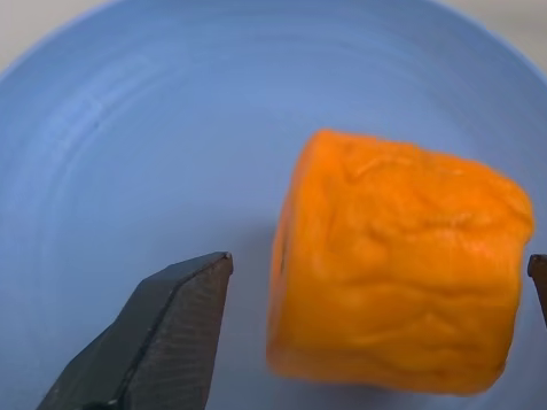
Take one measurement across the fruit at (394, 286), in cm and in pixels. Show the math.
Actual size ≈ 5.2 cm
Opposite edges: (376, 385), (420, 148)
Size in the image = √((420 − 376)² + (385 − 148)²) = 241 px
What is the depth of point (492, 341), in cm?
8.9
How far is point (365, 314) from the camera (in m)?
0.08
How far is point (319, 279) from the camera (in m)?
0.08
